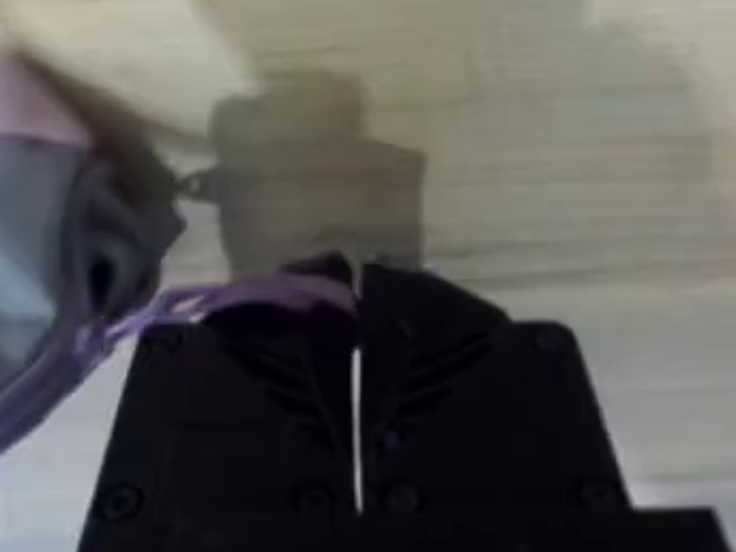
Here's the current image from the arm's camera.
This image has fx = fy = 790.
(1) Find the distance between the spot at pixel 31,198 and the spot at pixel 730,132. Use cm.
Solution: 17.1 centimeters
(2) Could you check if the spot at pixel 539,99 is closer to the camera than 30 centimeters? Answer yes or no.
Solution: yes
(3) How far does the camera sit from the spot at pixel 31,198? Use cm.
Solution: 18.3 centimeters
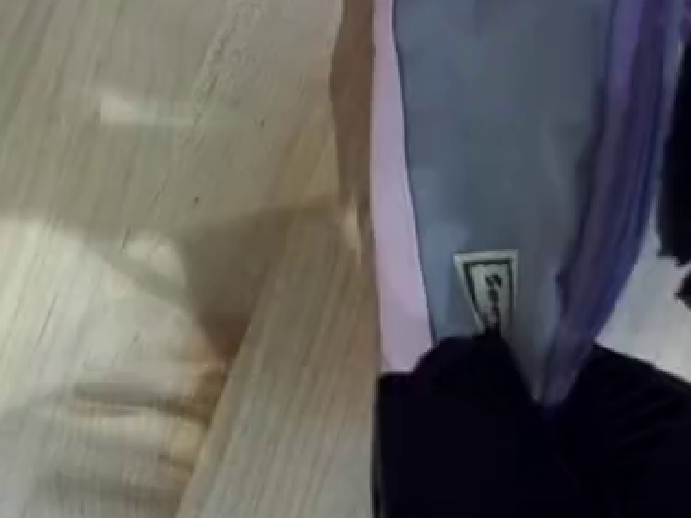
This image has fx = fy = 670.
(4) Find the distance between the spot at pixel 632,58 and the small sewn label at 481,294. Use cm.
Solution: 7.1 centimeters
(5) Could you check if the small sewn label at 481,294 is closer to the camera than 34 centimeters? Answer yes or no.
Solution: yes
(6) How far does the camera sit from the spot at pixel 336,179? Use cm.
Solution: 24.0 centimeters
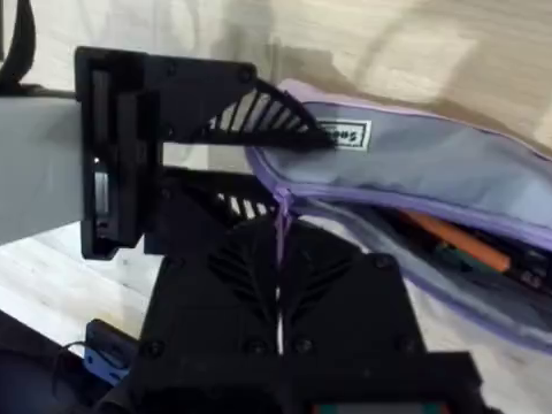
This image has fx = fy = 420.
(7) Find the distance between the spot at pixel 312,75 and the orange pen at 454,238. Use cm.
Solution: 14.6 centimeters
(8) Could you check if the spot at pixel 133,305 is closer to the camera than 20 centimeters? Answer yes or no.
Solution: no
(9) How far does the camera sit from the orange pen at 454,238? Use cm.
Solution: 24.6 centimeters
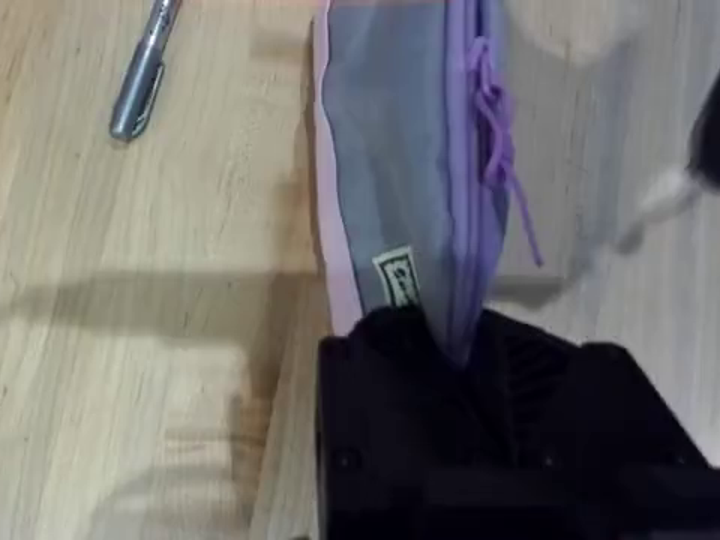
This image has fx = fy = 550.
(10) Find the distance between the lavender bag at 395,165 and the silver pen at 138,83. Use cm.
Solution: 13.6 centimeters
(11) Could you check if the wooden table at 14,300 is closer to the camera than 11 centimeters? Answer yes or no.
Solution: no
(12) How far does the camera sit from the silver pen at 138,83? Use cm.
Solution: 24.6 centimeters
